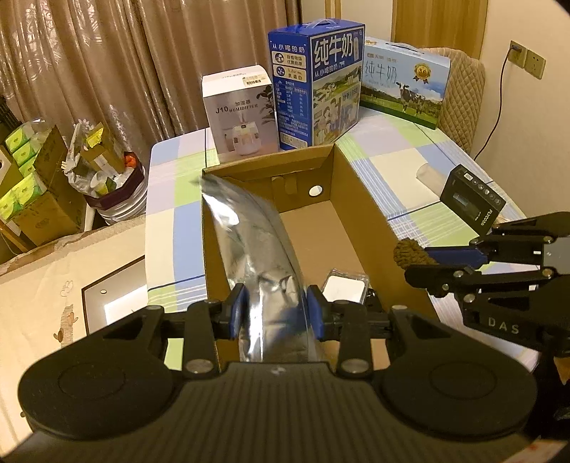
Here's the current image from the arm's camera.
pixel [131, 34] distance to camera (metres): 0.938
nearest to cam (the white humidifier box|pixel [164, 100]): white humidifier box
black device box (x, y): [472, 203]
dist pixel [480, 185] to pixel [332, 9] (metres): 0.933
